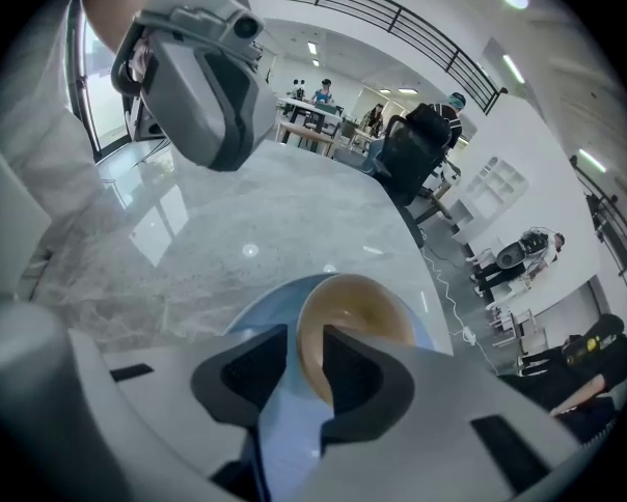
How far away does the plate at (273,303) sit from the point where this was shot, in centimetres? 13.7 centimetres
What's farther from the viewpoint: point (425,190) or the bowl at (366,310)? point (425,190)
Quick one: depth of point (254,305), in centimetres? 12.4 centimetres
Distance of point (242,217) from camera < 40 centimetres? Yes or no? yes
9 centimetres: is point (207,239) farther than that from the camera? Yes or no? yes
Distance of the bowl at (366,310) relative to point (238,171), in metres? 0.327 metres
